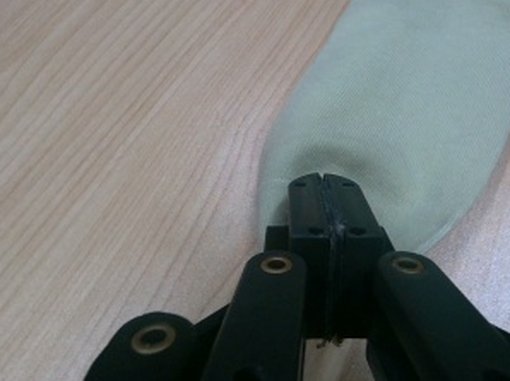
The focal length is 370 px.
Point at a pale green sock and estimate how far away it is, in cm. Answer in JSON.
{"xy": [396, 122], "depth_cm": 12.3}
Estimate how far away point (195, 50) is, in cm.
15.8
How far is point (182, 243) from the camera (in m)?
0.116
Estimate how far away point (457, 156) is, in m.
0.118
